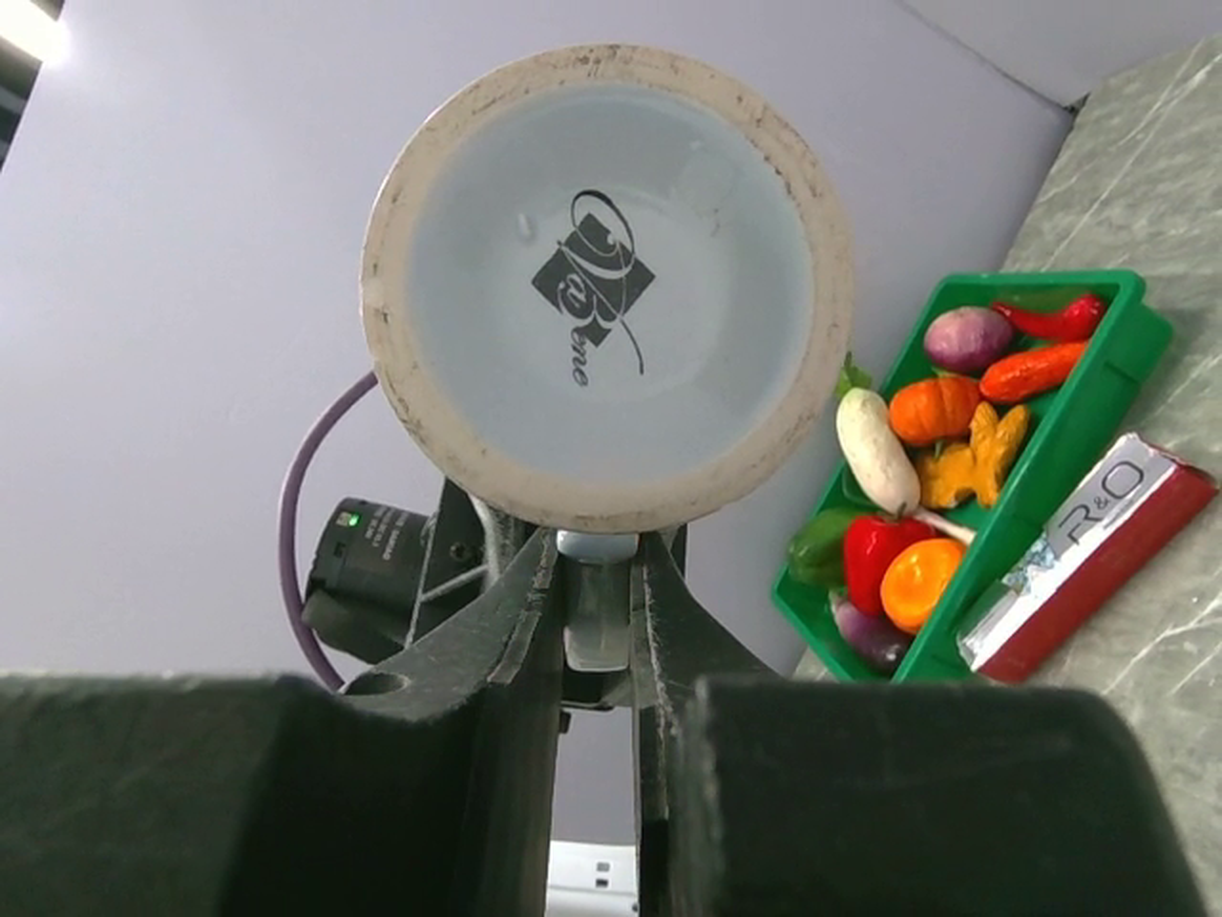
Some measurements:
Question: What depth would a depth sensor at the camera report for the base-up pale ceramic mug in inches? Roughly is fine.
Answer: 4

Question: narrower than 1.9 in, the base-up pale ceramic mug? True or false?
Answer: false

